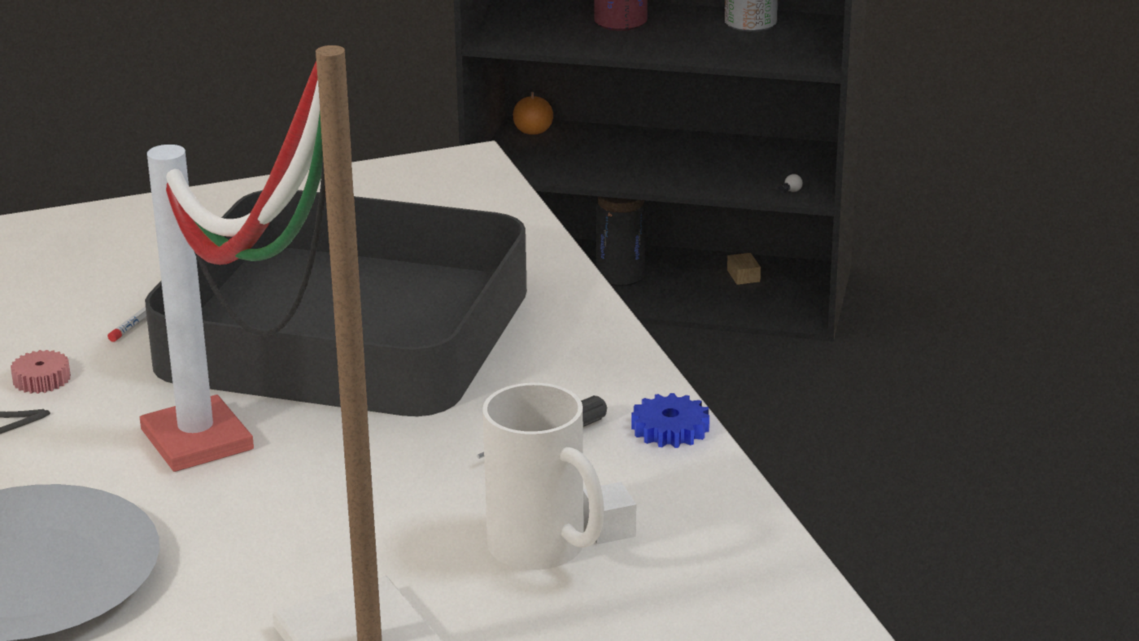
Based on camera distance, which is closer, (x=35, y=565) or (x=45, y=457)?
(x=35, y=565)

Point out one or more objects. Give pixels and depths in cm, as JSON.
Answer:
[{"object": "gear", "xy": [40, 371], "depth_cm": 171.8}]

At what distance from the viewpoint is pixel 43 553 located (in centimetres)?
151.6

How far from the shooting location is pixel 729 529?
1.540 metres

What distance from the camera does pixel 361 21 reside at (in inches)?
168.89

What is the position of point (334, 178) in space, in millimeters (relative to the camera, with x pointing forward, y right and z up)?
(1242, -133, 81)

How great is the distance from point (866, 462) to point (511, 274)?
1164 mm

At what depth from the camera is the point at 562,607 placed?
1462 millimetres

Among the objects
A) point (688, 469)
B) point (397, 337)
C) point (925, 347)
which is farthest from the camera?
point (925, 347)

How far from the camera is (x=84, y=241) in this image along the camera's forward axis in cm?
195.3

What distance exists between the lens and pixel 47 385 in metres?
1.718

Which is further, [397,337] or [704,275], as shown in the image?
[704,275]

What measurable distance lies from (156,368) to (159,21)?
2687 millimetres

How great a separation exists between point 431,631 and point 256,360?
36.2 centimetres

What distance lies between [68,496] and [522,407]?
33.6cm

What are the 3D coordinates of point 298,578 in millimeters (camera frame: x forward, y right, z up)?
(1493, -185, -176)

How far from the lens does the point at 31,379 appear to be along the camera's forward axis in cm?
171.2

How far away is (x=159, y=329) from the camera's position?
170.9cm
